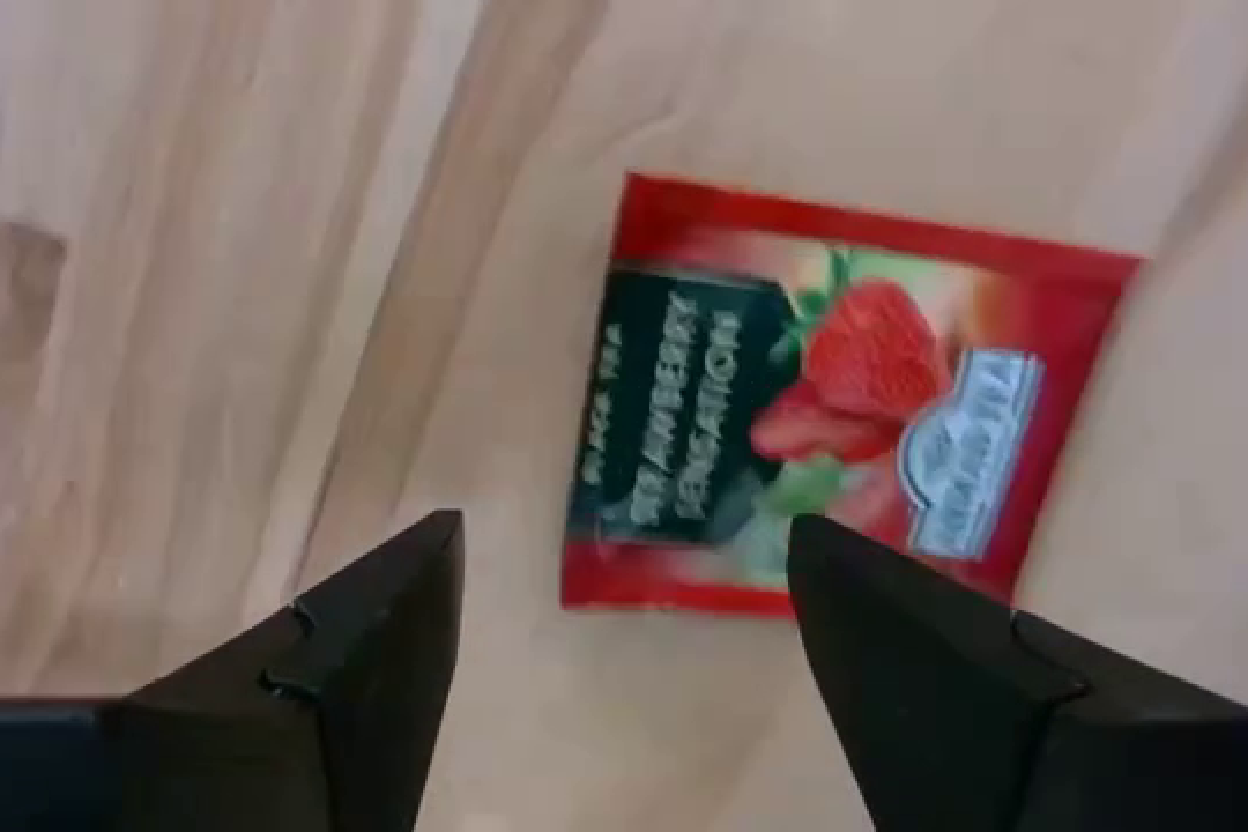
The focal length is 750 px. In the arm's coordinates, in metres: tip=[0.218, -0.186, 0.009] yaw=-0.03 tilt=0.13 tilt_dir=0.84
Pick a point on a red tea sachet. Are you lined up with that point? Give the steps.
Red tea sachet: pixel (830, 405)
Where the gripper would land: (632, 531)
Error right in the image: about 0.029 m
Error up in the image: about 0.020 m
Image right, in the arm's axes = (cos(yaw), sin(yaw)) = (cos(-0.03), sin(-0.03)) = (1.000, -0.030)
Image up, in the arm's axes = (-sin(yaw), cos(yaw)) = (0.030, 1.000)
Move = error right * image right + error up * image up = 0.029 * (1.000, -0.030) + 0.020 * (0.030, 1.000) = (0.030, 0.019) m
Goal = tip + move = (0.218, -0.186) + (0.030, 0.019) = (0.248, -0.167) m
Distance to move = sqrt(0.030^2 + 0.019^2) = 0.036 m
Lined up (within 0.02 m)? 0.036 >= 0.02, so no
